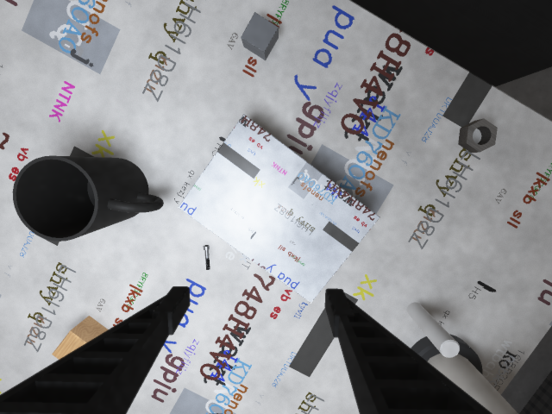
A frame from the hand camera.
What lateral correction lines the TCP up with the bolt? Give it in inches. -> left 3.1
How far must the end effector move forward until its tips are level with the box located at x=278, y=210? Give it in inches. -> 7.0
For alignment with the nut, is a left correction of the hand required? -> no
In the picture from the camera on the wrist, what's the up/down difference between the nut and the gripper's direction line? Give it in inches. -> up 3.4
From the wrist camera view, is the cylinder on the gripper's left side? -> no
